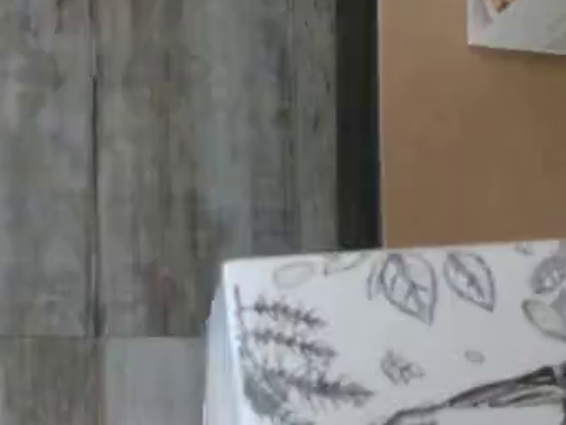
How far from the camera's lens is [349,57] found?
0.44 metres

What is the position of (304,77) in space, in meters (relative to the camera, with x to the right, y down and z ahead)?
(0.009, -0.059, 0.441)

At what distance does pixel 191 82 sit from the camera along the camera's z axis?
0.43 metres

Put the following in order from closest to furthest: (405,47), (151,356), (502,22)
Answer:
1. (502,22)
2. (405,47)
3. (151,356)

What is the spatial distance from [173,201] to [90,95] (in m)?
0.06

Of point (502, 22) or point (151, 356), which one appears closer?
point (502, 22)

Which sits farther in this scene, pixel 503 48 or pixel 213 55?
pixel 213 55

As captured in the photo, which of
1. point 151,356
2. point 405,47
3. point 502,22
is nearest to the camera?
point 502,22

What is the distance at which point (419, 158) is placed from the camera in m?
0.36

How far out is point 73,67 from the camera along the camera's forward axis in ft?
1.40

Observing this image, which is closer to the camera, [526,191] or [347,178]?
[526,191]

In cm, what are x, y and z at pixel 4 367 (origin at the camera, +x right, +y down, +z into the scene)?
(-11.2, 6.2, 39.7)

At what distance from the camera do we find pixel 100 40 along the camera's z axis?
429 mm

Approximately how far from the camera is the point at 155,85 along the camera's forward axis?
0.43 metres

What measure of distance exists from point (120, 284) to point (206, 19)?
12.3cm

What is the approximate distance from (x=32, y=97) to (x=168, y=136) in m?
0.06

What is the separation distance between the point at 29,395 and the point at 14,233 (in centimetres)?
6.7

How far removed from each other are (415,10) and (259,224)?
111mm

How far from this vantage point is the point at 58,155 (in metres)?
0.42

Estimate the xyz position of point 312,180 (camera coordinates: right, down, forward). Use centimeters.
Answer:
(1.3, -1.4, 43.2)

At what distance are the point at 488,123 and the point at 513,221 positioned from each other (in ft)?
0.12

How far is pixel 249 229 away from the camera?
424 mm

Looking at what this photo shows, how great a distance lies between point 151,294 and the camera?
0.41 m
